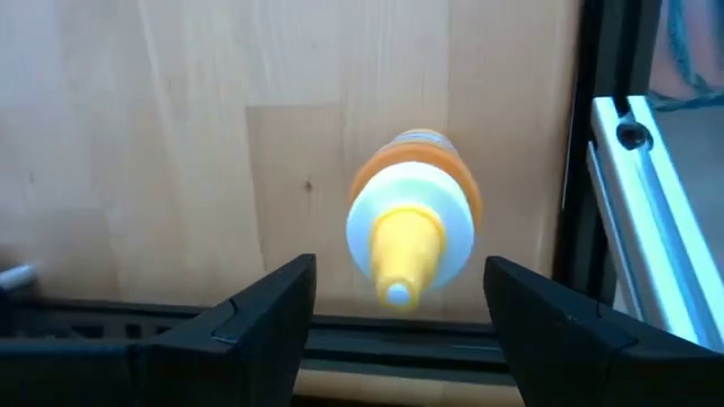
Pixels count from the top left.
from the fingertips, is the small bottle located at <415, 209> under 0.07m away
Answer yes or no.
Yes.

